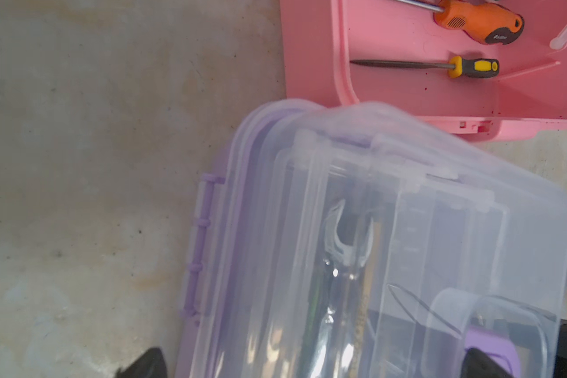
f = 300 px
Input: what's the in-plane offset to the pink toolbox @ (340, 25) from the tool tip's line
Answer in centimetres. Roughly is fine. Tell me briefly.
Output: Needs 2 cm right and 9 cm up to point at the pink toolbox @ (340, 25).
Input: What's the forward offset of the pink toolbox @ (340, 25) from the fingertips along the tool axis, in centimetres? Roughly is fine. Tell me briefly.
Output: 9 cm from the fingertips.
